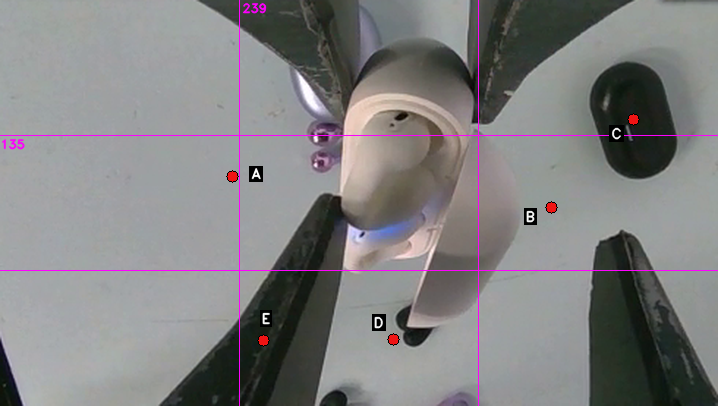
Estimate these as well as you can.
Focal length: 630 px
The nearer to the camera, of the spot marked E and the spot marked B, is the spot marked E.
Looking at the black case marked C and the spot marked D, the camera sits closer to the black case marked C.
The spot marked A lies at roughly thirty-six centimetres from the camera.
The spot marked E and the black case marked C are twenty-nine centimetres apart.
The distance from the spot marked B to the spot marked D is thirteen centimetres.
